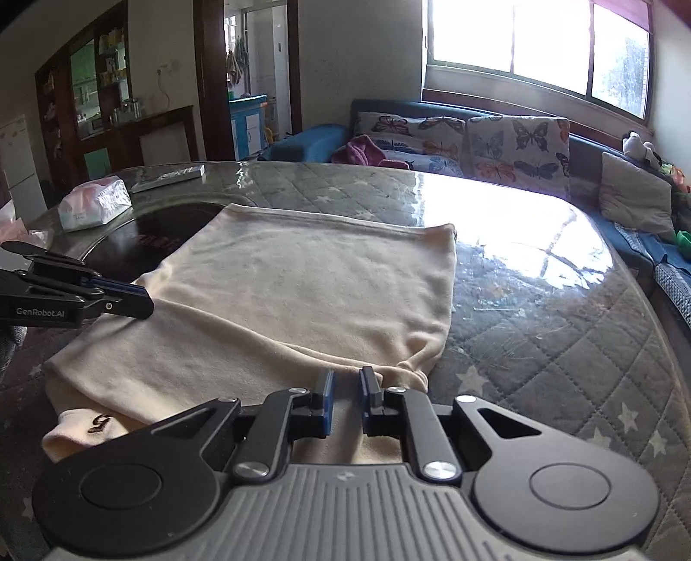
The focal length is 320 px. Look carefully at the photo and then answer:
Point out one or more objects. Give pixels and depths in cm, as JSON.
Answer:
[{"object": "quilted table", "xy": [540, 345], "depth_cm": 20.4}]

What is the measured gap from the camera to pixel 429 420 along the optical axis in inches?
3.12

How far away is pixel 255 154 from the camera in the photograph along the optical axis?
3163 millimetres

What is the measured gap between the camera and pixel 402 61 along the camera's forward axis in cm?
149.7

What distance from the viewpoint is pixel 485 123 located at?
1.407 meters

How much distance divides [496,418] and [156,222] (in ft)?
1.527

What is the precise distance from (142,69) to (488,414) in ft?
10.274

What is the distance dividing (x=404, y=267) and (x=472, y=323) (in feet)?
0.259

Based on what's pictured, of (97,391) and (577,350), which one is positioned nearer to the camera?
(97,391)

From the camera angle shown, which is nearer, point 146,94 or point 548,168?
point 548,168

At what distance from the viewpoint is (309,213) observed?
0.365 m

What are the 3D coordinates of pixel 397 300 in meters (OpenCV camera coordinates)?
(0.039, 0.001, 0.237)

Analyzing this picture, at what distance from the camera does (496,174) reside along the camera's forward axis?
1464 millimetres

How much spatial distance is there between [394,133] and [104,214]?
152.8 cm

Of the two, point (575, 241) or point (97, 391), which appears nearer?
point (97, 391)

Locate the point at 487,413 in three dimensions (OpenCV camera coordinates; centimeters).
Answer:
(4.1, 3.3, 8.2)

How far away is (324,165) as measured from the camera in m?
0.549

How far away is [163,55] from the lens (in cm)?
168.5
